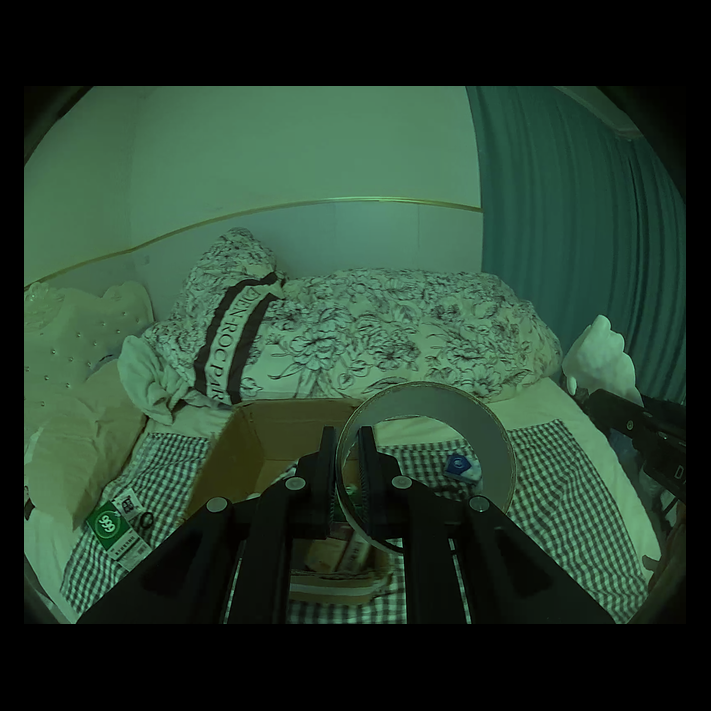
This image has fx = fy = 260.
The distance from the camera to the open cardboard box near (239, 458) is 38 centimetres.
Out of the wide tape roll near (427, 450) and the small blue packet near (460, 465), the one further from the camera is the wide tape roll.
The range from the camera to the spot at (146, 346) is 58 centimetres.
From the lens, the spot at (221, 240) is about 81 centimetres away.
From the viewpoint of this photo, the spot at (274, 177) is 94 centimetres away.
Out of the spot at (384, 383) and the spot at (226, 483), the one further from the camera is the spot at (384, 383).
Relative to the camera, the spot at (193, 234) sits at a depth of 108 centimetres.
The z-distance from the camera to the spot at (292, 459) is 47 centimetres.
